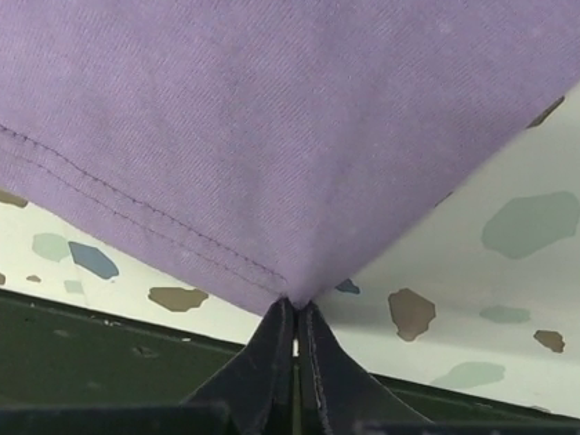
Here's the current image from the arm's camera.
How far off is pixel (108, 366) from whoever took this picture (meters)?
Roughly 0.189 meters.
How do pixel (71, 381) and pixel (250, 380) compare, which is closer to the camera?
Going with pixel (250, 380).
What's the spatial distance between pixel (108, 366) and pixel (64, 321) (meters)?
Somewhere around 0.024 meters.
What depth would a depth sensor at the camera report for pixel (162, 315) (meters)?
Depth: 0.165 meters.
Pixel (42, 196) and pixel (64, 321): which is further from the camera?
Pixel (64, 321) is the farther one.
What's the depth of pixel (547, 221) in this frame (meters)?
Approximately 0.111 meters.
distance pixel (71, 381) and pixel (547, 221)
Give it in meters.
approx 0.174 meters
